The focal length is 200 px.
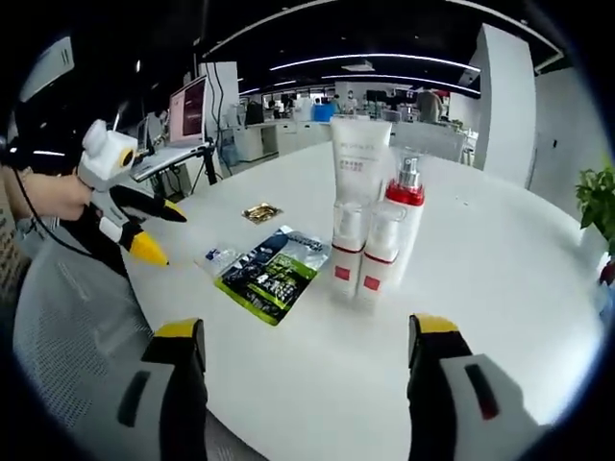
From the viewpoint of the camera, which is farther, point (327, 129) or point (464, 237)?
point (327, 129)

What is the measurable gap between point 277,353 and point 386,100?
17.143 ft

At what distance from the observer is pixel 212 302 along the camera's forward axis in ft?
0.744

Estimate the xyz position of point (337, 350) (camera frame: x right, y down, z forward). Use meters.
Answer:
(0.031, 0.118, 0.171)

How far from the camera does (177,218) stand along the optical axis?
25.4cm

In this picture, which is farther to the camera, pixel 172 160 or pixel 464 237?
pixel 172 160

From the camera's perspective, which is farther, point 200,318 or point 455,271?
point 455,271

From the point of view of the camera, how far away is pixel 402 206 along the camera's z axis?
0.165 meters

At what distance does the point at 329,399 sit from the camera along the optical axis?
129 mm

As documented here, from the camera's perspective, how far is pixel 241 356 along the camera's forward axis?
167mm

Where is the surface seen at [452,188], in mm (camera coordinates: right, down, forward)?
(440, -124, 486)

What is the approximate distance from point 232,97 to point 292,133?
6.914ft

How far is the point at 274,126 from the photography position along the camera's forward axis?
333.7cm

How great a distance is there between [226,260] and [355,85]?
5.710m

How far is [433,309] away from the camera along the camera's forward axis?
192 mm

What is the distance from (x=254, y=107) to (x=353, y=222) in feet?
12.416

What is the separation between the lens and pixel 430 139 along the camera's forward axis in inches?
37.71

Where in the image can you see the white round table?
(499, 289)

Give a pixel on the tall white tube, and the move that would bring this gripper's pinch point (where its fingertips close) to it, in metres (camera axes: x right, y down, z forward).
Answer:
(353, 206), offset (0.027, -0.074, 0.034)
